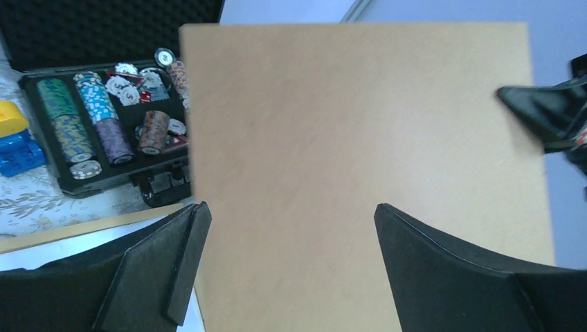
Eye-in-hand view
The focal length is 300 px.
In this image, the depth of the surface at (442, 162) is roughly 30.4 centimetres.
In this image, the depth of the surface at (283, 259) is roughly 26.9 centimetres.
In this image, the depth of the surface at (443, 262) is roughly 8.2 centimetres.
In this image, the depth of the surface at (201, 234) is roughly 14.1 centimetres.
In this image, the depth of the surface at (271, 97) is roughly 27.5 centimetres.
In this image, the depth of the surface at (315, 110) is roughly 28.2 centimetres.
